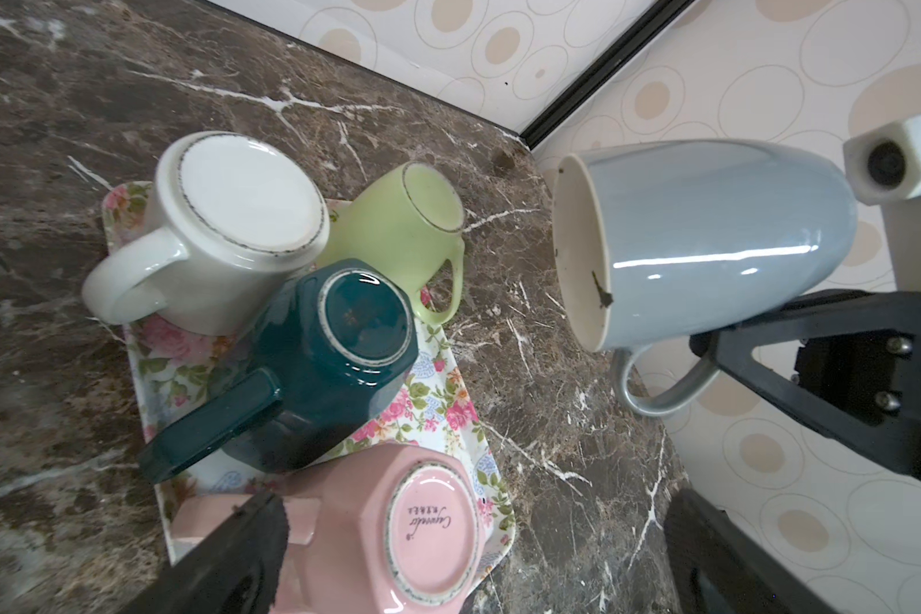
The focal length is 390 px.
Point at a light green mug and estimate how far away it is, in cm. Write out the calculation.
Position in the image: (399, 227)
Edges: (351, 203), (463, 263)
Span in pixels = √((463 - 351)² + (263 - 203)²) = 127 px
Real span ≈ 8.9 cm
Distance from the camera = focal length · real span / span in pixels = 390 · 8.9 / 127 = 27.3 cm
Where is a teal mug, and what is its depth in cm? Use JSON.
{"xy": [314, 371], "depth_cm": 16.0}
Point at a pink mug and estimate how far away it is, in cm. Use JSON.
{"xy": [380, 566], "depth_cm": 13.8}
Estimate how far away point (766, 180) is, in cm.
14.3
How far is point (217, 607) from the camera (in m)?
0.072
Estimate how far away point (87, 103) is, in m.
0.246
